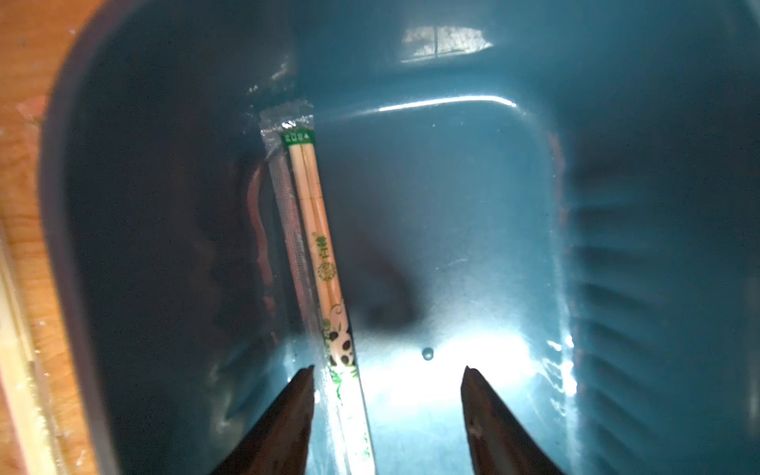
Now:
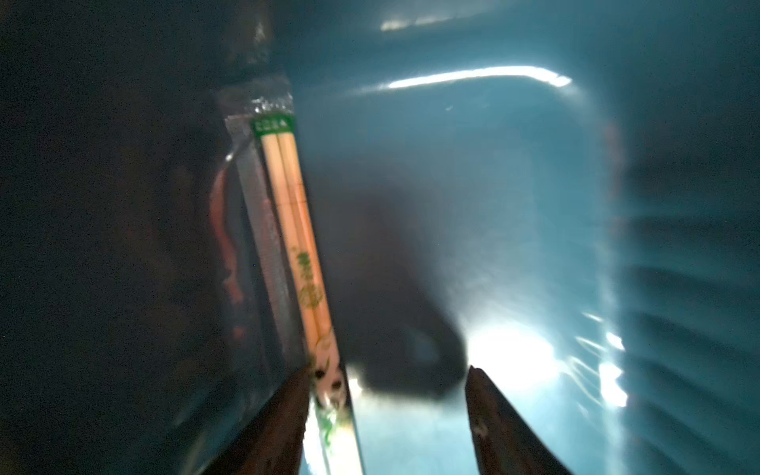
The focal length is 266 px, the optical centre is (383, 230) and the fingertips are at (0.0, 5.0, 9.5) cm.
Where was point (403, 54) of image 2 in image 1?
[398, 85]
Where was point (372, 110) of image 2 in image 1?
[374, 126]
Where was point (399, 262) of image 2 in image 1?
[396, 245]
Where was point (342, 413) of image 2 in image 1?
[350, 367]
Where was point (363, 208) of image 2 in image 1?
[367, 203]
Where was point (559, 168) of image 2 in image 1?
[519, 171]
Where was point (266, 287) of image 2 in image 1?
[291, 265]
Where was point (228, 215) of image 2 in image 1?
[260, 208]
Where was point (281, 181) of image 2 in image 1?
[303, 181]
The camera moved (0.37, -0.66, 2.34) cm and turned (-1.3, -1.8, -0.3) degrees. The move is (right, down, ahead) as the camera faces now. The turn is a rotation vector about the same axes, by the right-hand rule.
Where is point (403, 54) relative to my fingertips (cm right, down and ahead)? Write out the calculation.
Match in image 1: (398, 85)
Lens distortion: small
With the camera's turn undone = (398, 85) rotated by (1.3, 1.8, 0.3) degrees = (407, 77)
Parallax in y = 77 - 54 = 23 px
Pixels from centre = 77 - 230 = -153 px
Depth = (focal length · move down - pixels from centre · move ahead) / parallax = (266 · (-0.66) - (-153) · 2.34) / 23 = (-175.56 - (-358.02)) / 23 = 182.46 / 23 = 7.9 cm
Right of the camera ≈ 0.6 cm
Down from the camera ≈ -4.9 cm
Offset = (right, down, depth) - fingertips = (0.6, -4.9, 7.9) - (0.0, 5.0, 9.5) = (0.6, -9.9, -1.6) cm
Would closing now pinch that exact spot? no
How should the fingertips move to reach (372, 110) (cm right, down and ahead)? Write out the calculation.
Match in image 1: (374, 126)
Lens distortion: small
With the camera's turn undone = (374, 126) rotated by (1.3, 1.8, 0.3) degrees = (383, 119)
Parallax in x = 383 - 372 = 11 px
Pixels from centre = 383 - 383 = 0 px
Depth = (focal length · move right - pixels from centre · move ahead) / parallax = (266 · 0.37 - 0 · 2.34) / 11 = (98.42 - 0) / 11 = 98.42 / 11 = 8.9 cm
Right of the camera ≈ -0.4 cm
Down from the camera ≈ -3.8 cm
Offset = (right, down, depth) - fingertips = (-0.4, -3.8, 8.9) - (0.0, 5.0, 9.5) = (-0.4, -8.8, -0.6) cm
Would closing now pinch that exact spot? no
